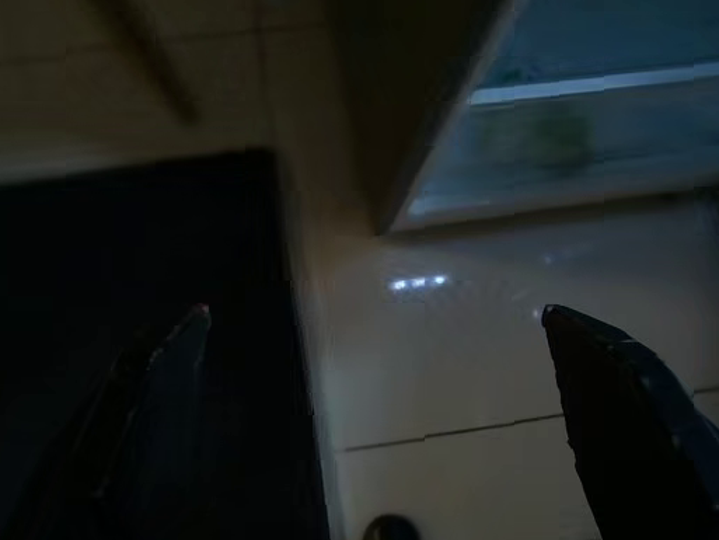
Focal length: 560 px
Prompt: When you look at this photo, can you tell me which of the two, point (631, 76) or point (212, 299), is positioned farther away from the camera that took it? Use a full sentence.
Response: Between point (212, 299) and point (631, 76), the one that lies farther from the camera is point (212, 299).

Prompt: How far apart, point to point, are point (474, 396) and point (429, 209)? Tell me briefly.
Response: From point (474, 396) to point (429, 209) it is 22.8 centimetres.

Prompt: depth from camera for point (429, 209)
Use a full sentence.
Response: The estimated depth of point (429, 209) from the camera is 62.5 centimetres.

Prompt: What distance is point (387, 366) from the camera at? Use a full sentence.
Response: As far as I can tell, point (387, 366) is 66.8 centimetres from the camera.

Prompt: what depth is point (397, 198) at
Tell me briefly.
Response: The distance from the camera to point (397, 198) is 56.6 centimetres.

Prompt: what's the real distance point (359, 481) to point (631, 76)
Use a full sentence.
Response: A string stretched from point (359, 481) to point (631, 76) would measure 48.9 centimetres.

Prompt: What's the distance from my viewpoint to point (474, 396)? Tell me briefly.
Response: In camera coordinates, point (474, 396) has a depth of 67.1 centimetres.

